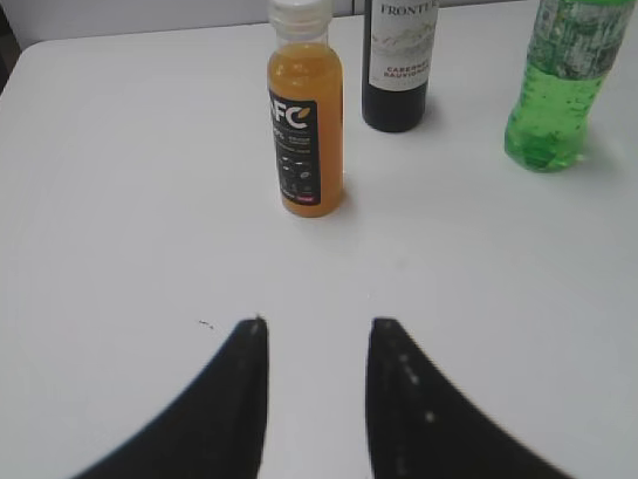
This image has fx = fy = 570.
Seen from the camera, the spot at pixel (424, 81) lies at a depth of 50 centimeters.
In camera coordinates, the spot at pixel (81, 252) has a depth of 45 centimeters.
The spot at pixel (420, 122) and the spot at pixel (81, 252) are 33 centimeters apart.
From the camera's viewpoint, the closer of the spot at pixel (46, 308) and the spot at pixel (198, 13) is the spot at pixel (46, 308).
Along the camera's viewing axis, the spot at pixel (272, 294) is 42 centimeters out.
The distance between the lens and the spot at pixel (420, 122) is 55 centimeters.
